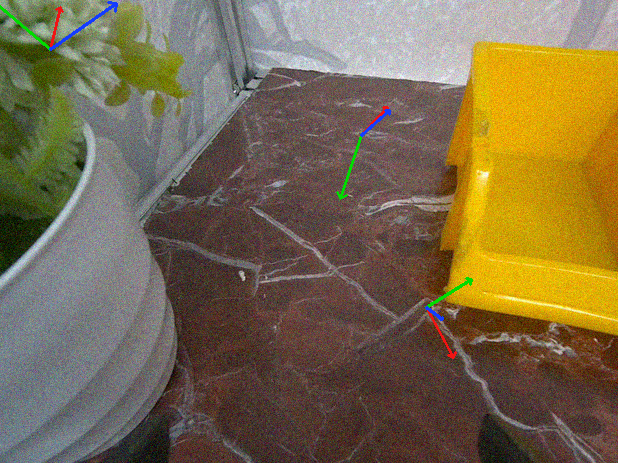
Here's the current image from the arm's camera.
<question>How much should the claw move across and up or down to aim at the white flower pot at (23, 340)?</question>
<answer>7.8 cm left; 3.2 cm up</answer>
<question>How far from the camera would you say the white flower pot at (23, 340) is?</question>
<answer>roughly 8.2 cm</answer>
